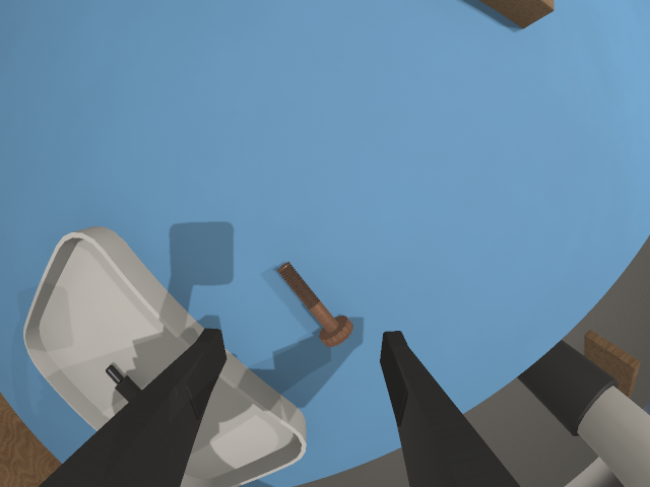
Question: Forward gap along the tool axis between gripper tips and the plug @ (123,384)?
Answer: 8 mm

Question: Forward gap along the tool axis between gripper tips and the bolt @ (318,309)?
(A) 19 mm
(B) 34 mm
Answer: A

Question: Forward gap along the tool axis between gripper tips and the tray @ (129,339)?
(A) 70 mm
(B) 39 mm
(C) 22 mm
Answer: C

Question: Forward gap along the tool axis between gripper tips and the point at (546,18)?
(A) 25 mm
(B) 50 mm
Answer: B

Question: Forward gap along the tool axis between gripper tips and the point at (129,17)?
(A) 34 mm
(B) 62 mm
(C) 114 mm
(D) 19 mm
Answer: A

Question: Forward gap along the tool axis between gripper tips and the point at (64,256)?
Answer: 15 mm

